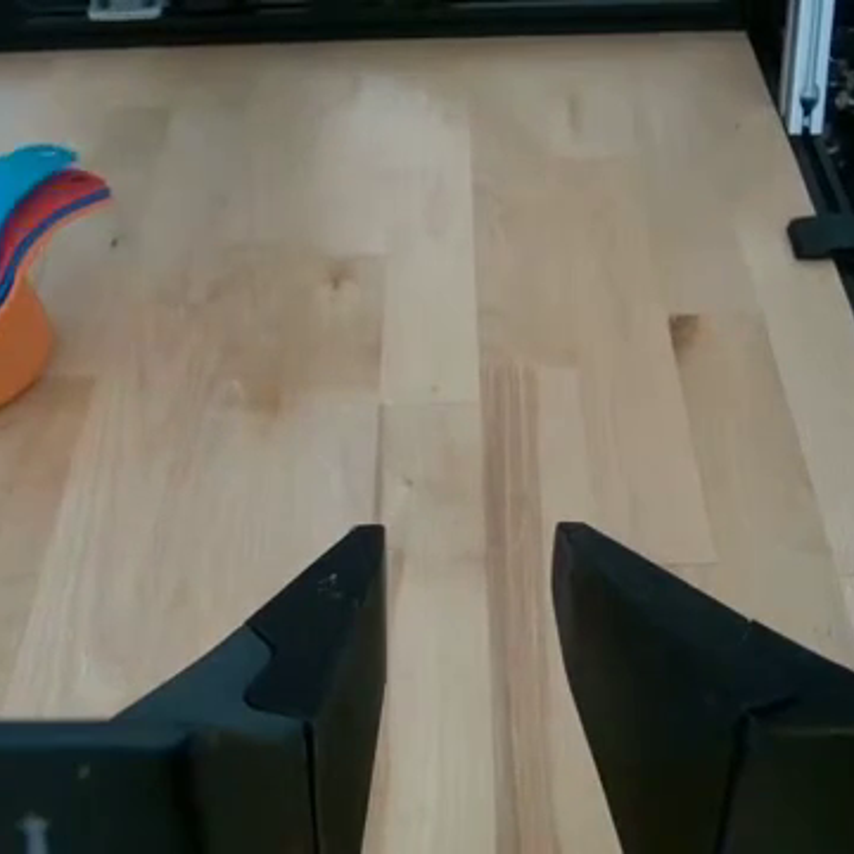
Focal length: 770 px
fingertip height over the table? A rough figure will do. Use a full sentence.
The fingertips are 19 cm off the table.
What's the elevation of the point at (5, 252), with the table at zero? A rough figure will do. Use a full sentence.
The point at (5, 252) is 6 cm above the table.
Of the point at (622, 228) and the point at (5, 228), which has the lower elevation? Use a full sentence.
Of the point at (622, 228) and the point at (5, 228), the point at (622, 228) is lower.
